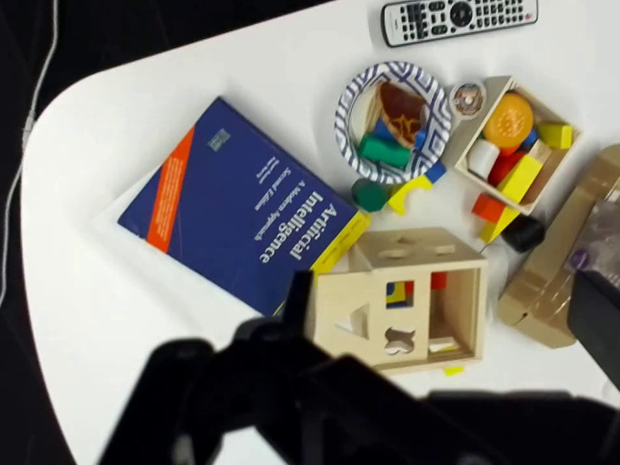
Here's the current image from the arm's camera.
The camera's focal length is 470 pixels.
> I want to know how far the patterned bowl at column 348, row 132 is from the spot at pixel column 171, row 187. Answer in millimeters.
224 mm.
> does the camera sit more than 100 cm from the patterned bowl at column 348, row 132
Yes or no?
No.
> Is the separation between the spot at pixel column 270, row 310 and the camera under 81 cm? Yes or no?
Yes.
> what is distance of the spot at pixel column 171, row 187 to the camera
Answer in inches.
21.9 in.
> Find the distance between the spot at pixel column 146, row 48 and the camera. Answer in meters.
1.336 m.
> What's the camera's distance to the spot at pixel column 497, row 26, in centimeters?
58.3 cm.
